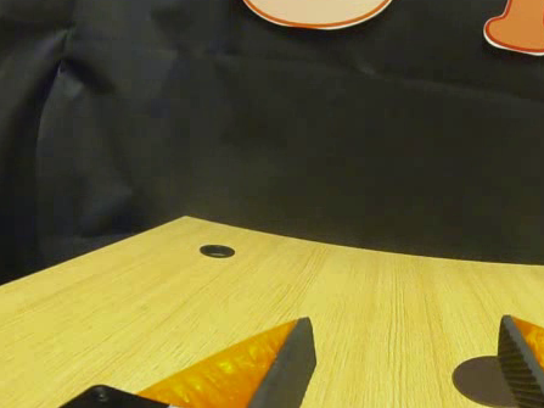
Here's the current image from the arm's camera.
Estimate the true distance between the spot at pixel [124, 202] and the spot at pixel [446, 28]. [mm] 658
Which sits further from the lens, the spot at pixel [447, 270] or the spot at pixel [124, 202]? spot at pixel [124, 202]
Distance between the spot at pixel [192, 152] and the spot at pixel [531, 288] please
[mm] 649
From where this photo was taken, how far away is the spot at pixel [531, 288], in mm? 532
How much distance separates the camera from the spot at pixel [408, 98], in mm? 557
